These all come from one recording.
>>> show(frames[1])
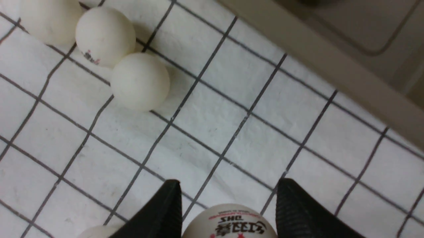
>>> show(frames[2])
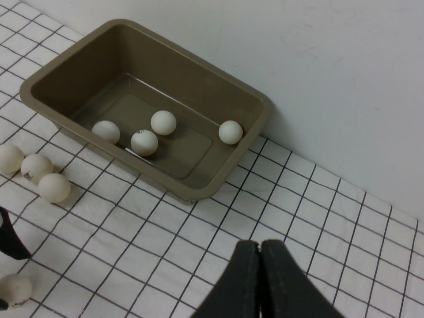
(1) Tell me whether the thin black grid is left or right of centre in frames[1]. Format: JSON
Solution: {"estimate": "left"}
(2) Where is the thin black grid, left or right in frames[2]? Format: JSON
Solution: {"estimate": "right"}
